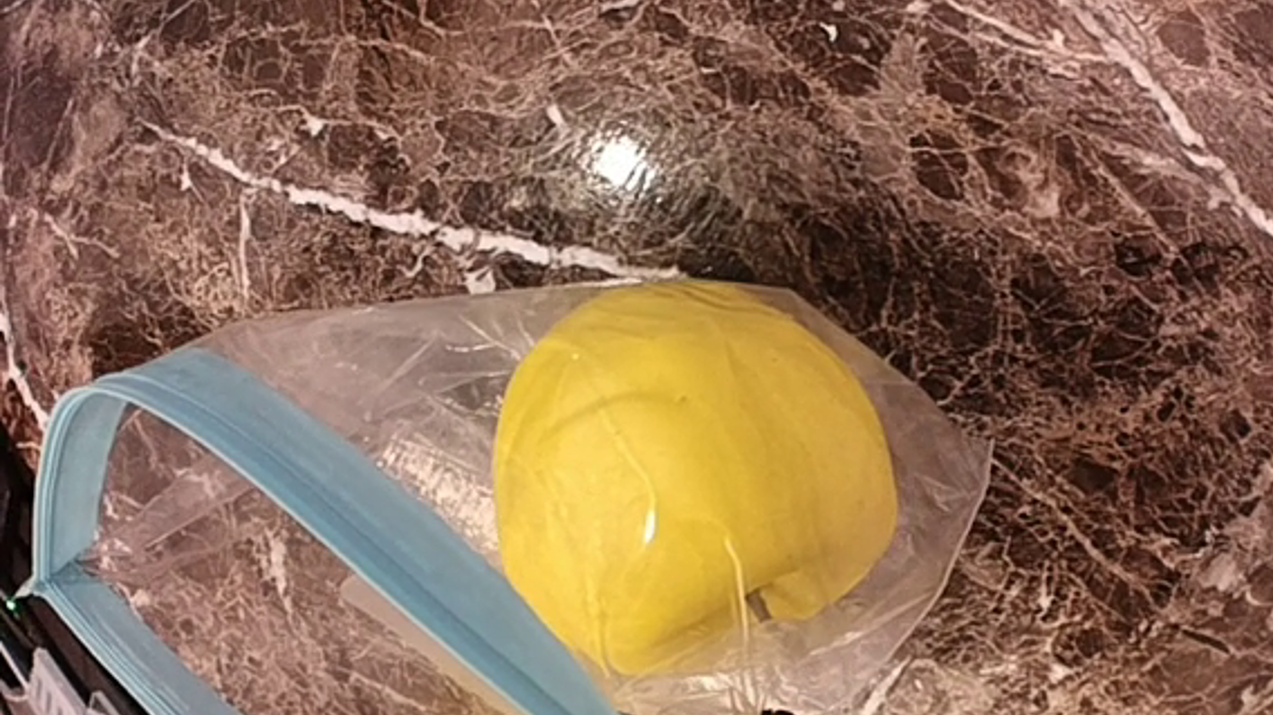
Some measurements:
How much is the distance from the lemon at 695,483 to the bag at 272,545 (centimeters)?
Answer: 19.6 cm
To grasp the lemon at 695,483, what opening width is needed (centimeters)?
Answer: 6.6 cm
Identify whichever of the bag at 272,545 and the lemon at 695,483 lies farther from the camera.
Answer: the bag
